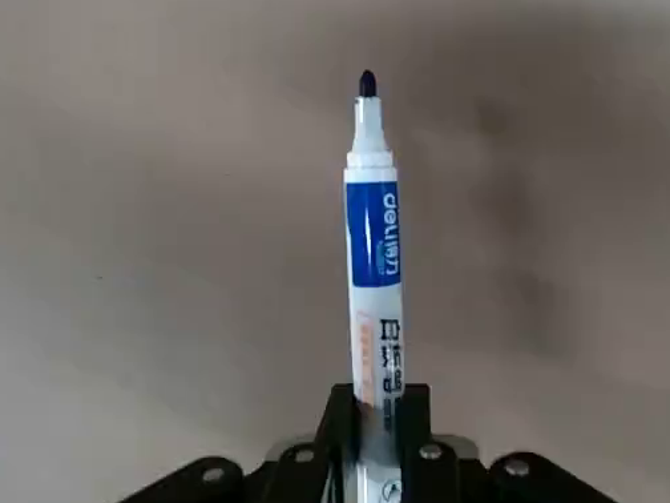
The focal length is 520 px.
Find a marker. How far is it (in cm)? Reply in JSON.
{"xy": [374, 257], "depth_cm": 13.5}
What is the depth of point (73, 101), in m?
0.23
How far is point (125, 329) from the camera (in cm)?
26.5
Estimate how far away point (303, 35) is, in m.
0.18
